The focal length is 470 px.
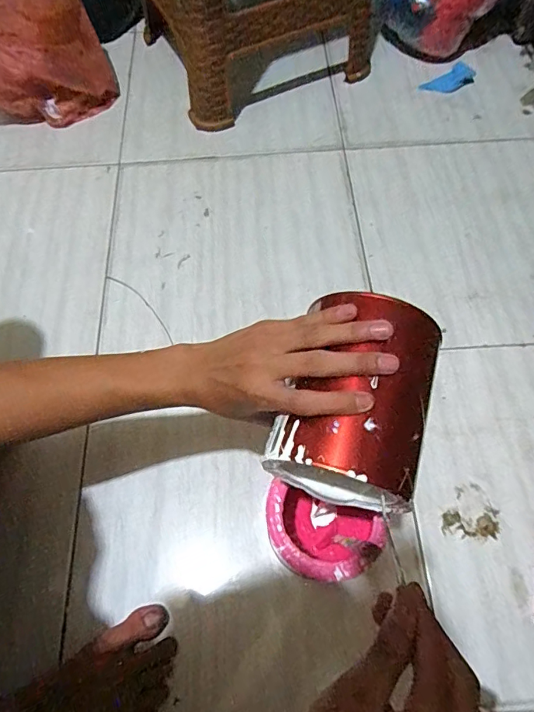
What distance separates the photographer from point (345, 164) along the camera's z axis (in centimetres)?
80.8

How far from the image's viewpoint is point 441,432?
59.6 centimetres

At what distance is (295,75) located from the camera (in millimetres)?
907

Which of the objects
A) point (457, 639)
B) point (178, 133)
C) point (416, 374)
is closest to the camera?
point (416, 374)

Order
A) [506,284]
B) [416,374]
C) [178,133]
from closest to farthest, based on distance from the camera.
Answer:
[416,374]
[506,284]
[178,133]

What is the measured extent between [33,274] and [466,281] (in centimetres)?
65.5

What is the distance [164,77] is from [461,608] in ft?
3.198

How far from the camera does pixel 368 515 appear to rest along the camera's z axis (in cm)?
51.9

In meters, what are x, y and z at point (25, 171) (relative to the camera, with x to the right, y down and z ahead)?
(-0.436, -0.333, 0.813)

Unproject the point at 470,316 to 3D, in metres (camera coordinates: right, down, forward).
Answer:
(0.287, -0.058, 0.673)

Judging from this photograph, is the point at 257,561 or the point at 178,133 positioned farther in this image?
the point at 178,133

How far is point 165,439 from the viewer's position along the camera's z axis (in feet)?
1.996

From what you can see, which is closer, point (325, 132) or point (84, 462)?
point (84, 462)

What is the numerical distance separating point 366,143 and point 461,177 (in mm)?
172

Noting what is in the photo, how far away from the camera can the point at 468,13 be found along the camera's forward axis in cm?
86.0

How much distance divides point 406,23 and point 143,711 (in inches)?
44.51

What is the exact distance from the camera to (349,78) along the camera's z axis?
35.53 inches

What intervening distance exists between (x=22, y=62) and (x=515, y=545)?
1.027 m

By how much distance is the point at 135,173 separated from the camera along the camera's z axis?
80.7cm

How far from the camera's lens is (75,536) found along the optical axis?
559 millimetres

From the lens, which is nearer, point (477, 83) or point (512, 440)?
point (512, 440)

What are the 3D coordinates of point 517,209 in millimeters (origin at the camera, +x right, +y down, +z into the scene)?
(399, -235, 758)

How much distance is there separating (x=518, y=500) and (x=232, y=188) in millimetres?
618
